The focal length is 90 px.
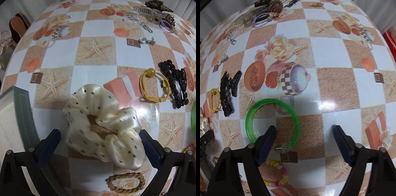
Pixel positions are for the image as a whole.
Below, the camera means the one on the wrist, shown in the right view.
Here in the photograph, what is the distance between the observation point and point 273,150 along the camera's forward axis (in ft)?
0.387

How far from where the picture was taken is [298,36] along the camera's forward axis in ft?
0.469

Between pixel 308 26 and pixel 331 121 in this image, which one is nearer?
pixel 331 121

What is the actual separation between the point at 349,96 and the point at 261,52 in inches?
6.46

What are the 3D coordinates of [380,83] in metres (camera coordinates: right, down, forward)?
(0.151, -0.030, 0.119)

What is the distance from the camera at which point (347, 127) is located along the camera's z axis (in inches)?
4.56

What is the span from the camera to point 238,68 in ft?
0.466

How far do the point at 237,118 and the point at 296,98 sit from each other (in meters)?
0.105

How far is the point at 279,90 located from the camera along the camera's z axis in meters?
0.130

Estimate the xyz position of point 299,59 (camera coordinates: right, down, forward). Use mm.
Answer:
(1, -59, 135)

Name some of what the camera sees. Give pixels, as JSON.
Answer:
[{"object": "scrunchie", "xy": [200, 120]}, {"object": "green bangle", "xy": [271, 120]}, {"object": "yellow hair tie", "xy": [215, 102]}]

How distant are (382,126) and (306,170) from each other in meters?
0.154

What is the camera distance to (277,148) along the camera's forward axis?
115 mm

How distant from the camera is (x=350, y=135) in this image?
0.373 feet

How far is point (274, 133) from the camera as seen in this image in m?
0.104

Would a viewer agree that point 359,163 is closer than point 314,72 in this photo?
Yes

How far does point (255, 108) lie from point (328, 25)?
212 mm

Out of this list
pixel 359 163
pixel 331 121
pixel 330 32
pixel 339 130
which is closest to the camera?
pixel 359 163
